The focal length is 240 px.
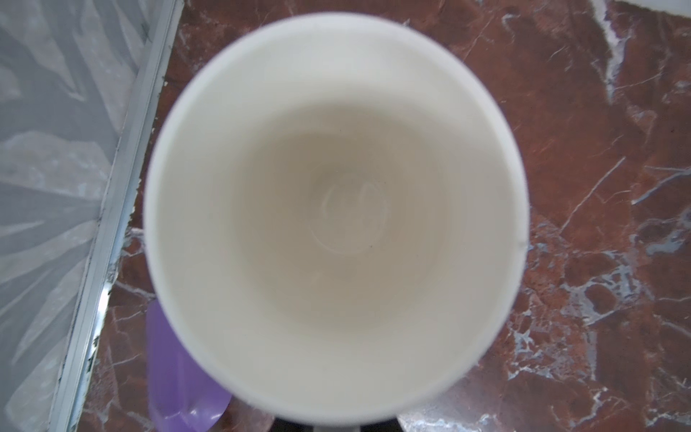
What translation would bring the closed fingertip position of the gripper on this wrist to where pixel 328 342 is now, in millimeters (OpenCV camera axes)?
(-4, -12, -16)

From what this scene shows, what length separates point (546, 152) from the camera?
6.39 inches

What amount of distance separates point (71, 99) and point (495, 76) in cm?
32.9

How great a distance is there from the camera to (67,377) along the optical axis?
247mm

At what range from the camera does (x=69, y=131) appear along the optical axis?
0.204 m

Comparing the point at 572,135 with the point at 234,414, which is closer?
the point at 572,135

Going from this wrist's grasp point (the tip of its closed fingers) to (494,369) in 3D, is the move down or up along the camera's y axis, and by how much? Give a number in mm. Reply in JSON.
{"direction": "down", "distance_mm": 49}

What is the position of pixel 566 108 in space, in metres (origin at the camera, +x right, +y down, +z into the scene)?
(0.147, -0.066, 0.161)

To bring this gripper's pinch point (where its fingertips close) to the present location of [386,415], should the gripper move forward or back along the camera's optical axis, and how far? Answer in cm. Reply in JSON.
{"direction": "back", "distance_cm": 3.7}

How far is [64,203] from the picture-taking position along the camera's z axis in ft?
0.704

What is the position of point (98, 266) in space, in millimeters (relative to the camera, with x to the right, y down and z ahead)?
(-243, 48, 239)

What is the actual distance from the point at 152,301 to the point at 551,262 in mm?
288

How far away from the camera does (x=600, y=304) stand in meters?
0.161

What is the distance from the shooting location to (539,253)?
0.537ft

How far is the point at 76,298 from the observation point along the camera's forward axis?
0.244 metres

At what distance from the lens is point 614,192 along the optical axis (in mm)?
159

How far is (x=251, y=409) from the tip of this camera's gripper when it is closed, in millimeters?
142

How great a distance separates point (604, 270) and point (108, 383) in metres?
0.374

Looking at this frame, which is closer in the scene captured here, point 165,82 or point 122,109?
point 165,82

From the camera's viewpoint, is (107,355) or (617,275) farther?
(107,355)

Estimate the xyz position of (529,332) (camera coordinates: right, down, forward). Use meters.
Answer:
(0.127, 0.075, 0.165)

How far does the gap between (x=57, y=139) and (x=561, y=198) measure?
38.4cm

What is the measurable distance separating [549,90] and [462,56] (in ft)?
0.198

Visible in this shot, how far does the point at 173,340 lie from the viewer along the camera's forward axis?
174mm

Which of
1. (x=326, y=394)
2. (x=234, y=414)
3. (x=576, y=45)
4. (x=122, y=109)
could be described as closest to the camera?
(x=326, y=394)

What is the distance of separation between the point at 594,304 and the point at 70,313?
452mm

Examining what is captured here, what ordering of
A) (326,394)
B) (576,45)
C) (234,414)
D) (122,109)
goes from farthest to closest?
(122,109) → (234,414) → (576,45) → (326,394)
